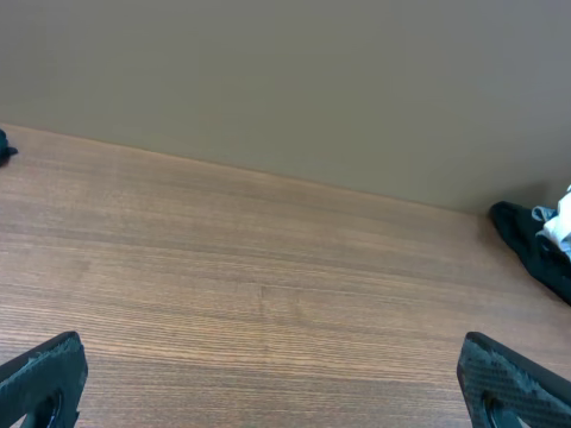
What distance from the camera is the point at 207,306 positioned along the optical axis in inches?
13.53

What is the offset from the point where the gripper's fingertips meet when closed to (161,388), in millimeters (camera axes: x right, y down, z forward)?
(-83, 87, 170)

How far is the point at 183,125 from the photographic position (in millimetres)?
569

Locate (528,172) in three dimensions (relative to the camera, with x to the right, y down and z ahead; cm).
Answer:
(43.1, -7.3, 69.0)

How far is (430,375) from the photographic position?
13.68 inches

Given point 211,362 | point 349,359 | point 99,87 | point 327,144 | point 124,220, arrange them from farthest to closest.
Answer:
point 327,144
point 99,87
point 124,220
point 349,359
point 211,362

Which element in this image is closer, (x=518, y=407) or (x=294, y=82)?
(x=518, y=407)

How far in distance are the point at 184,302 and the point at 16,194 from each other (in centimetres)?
23.5

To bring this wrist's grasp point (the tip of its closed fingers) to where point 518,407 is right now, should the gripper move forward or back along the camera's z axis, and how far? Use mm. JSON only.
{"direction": "back", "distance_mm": 20}

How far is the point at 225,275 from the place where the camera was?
1.270 ft

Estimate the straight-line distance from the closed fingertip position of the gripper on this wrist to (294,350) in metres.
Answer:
0.25

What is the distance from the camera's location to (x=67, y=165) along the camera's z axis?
19.04 inches

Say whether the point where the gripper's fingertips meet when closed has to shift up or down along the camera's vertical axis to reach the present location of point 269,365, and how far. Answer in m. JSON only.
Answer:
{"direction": "down", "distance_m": 0.087}

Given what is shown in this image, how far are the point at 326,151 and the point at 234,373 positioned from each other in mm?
410

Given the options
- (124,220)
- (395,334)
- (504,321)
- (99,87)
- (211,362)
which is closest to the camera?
(211,362)

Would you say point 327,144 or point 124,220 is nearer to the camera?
point 124,220

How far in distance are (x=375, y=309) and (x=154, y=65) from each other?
41.9 centimetres

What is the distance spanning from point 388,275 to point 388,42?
12.43 inches

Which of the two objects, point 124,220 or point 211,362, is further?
point 124,220

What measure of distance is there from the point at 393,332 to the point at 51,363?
0.35m

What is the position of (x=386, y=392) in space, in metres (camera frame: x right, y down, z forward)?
(0.082, 0.147, 0.317)

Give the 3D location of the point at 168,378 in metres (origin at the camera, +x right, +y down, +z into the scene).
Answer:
(-0.084, 0.118, 0.273)

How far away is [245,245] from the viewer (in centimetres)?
44.0

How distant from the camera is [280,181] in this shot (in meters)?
0.62

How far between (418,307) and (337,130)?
29.7 centimetres

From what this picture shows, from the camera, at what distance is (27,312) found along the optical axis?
0.938ft

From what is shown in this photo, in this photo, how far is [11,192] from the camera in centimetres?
40.6
